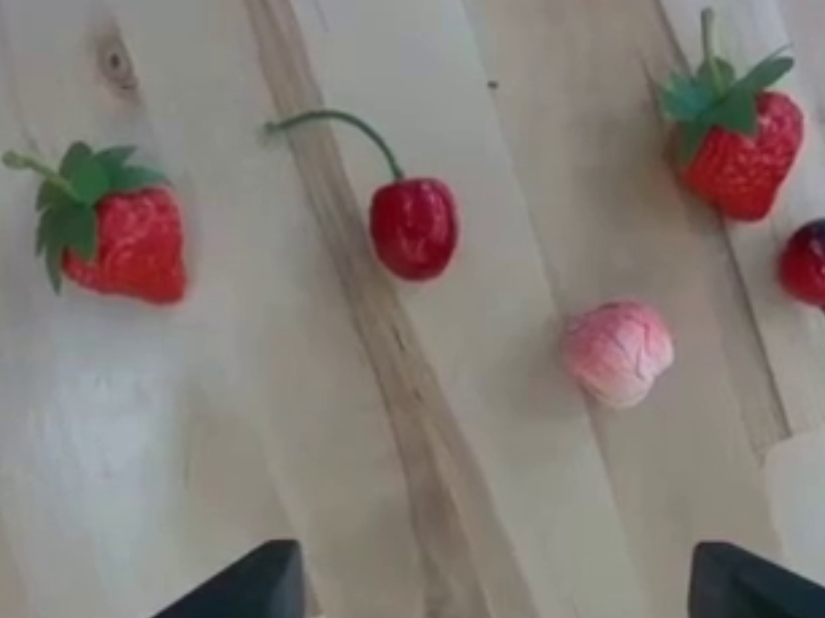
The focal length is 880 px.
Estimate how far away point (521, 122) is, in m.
0.240
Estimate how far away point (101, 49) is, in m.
0.223
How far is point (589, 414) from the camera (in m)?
0.249
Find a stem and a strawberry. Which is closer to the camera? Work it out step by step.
Stem: pixel (324, 111), depth ~ 23.0 cm
Strawberry: pixel (109, 233), depth ~ 19.9 cm
Depths: 19.9 < 23.0
Answer: strawberry
